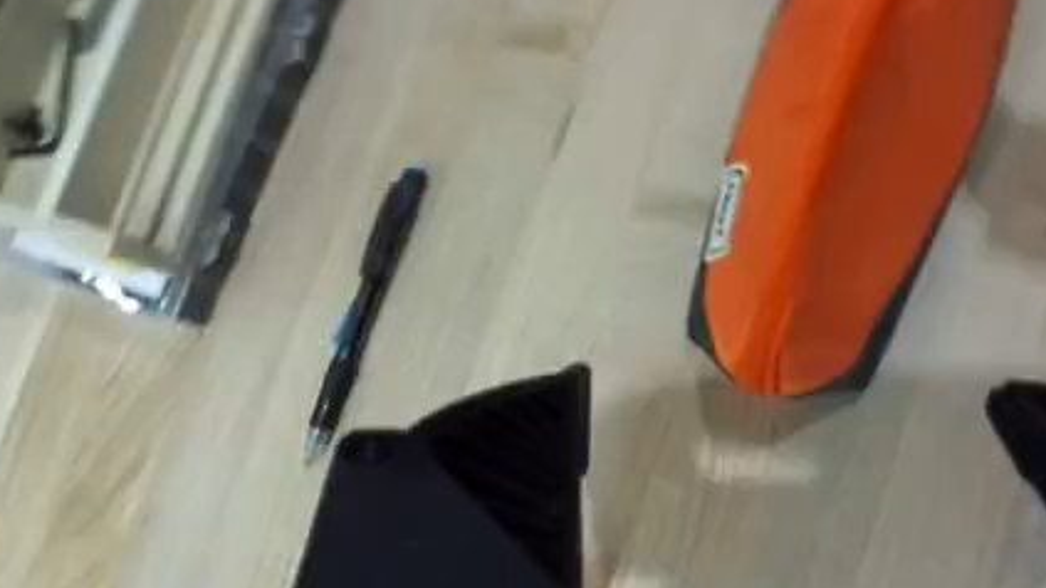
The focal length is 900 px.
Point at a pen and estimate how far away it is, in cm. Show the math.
Location: (369, 305)
Edges: (307, 455), (415, 166)
Size in pixels = √((415 − 307)² + (455 − 166)²) = 309 px
Physical size ≈ 14.2 cm
Distance from the camera = focal length × physical size ÷ size in pixels = 900 × 14.2 ÷ 309 = 41.4 cm
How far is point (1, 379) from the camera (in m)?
0.462
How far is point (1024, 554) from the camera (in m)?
0.344
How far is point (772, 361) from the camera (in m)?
0.317
